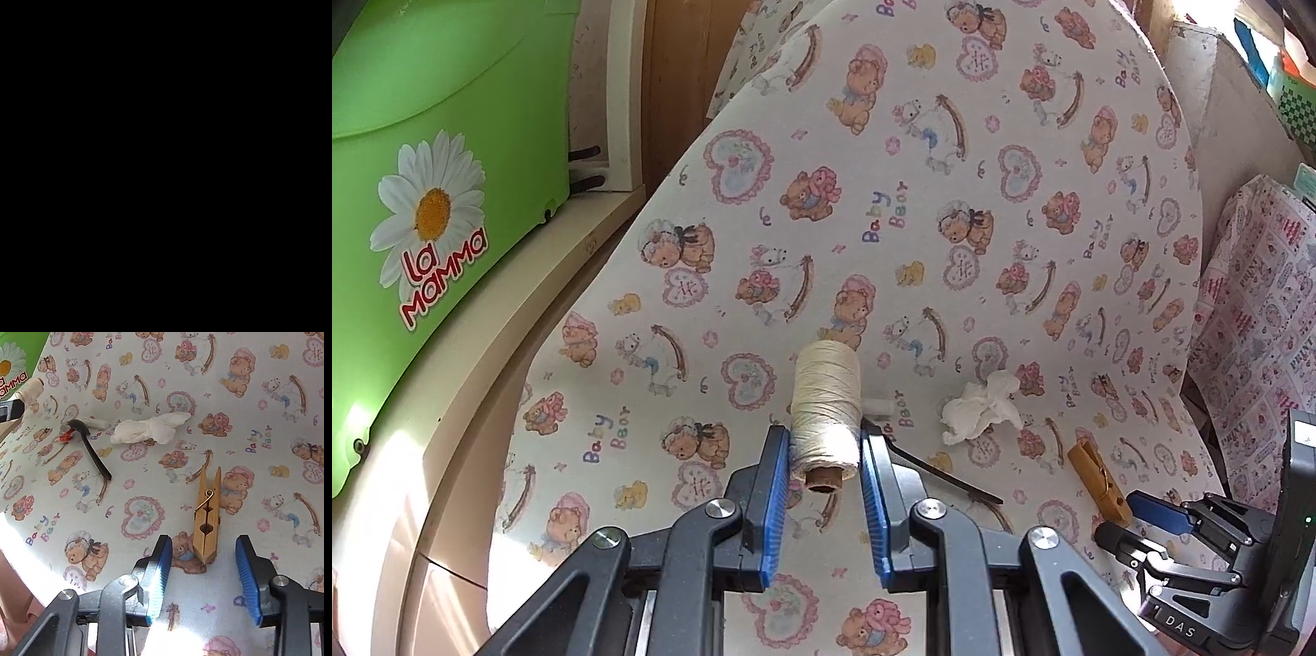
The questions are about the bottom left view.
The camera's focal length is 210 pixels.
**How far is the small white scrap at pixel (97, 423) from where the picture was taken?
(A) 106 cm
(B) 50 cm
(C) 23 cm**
C

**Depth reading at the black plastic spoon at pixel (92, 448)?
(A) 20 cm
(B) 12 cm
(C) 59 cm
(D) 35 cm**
A

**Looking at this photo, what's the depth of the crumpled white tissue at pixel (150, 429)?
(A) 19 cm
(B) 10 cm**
A

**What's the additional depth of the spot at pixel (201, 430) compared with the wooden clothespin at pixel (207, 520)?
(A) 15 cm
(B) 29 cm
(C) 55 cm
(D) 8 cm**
D

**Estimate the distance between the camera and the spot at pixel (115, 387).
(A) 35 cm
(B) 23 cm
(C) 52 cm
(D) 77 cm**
B

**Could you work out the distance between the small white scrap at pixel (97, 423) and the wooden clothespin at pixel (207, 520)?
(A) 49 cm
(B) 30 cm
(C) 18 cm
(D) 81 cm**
C

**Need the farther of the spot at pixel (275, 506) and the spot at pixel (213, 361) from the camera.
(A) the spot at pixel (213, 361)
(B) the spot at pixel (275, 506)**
A

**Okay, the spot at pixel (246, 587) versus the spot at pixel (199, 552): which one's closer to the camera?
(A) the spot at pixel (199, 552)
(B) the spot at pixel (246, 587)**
B

